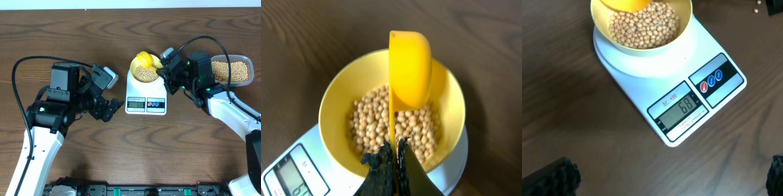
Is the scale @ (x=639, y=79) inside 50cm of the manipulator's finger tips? yes
